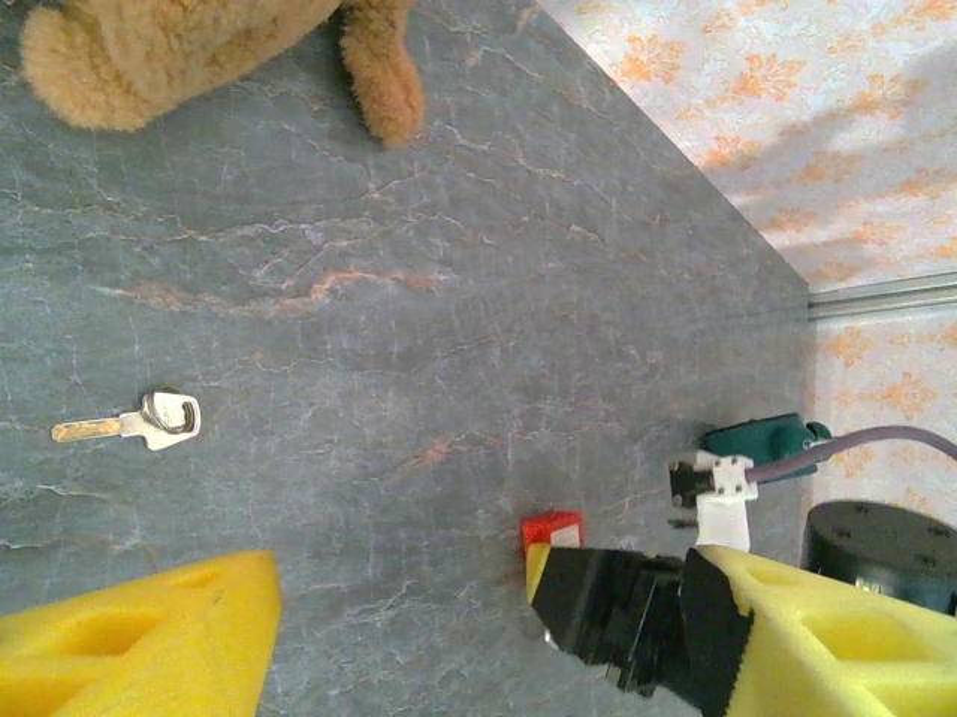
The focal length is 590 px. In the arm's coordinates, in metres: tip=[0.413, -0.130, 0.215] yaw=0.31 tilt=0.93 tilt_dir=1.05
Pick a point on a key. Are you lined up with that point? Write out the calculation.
Key: at (168, 418)
Spot straight below the gripper: (136, 491)
Error right in the picture ≈ 0.010 m
Error up in the picture ≈ 0.029 m
Picture right, in the arm's axes = (cos(yaw), sin(yaw)) = (cos(0.31), sin(0.31)) = (0.952, 0.305)
Picture up, in the arm's axes = (-sin(yaw), cos(yaw)) = (-0.305, 0.952)
Move = error right × picture right + error up × picture up = 0.010 × (0.952, 0.305) + 0.029 × (-0.305, 0.952) = (0.001, 0.031) m
Target = tip + move = (0.413, -0.130) + (0.001, 0.031) = (0.414, -0.099) m
Distance to move = √(0.001² + 0.031²) = 0.031 m
Lined up (within 0.02 m)? 0.031 ≥ 0.02, so no
